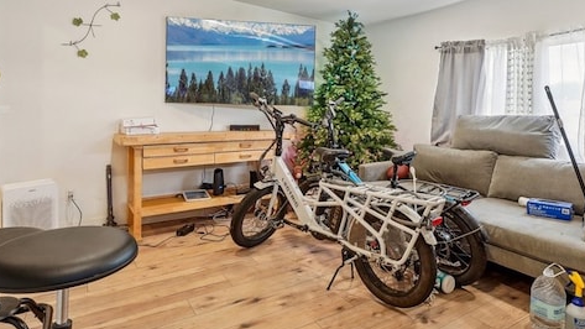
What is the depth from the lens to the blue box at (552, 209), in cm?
242.4
